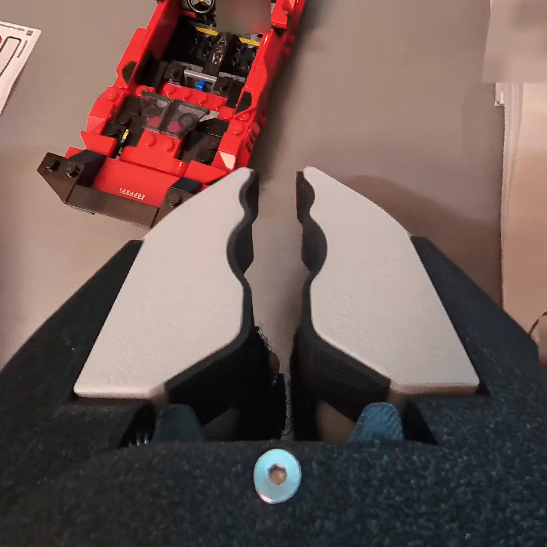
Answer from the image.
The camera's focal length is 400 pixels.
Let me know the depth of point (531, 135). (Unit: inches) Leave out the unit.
6
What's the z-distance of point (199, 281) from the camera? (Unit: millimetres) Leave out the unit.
86
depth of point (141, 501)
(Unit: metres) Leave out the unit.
0.05
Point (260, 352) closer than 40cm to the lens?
Yes
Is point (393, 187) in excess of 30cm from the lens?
No
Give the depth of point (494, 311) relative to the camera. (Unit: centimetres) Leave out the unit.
8
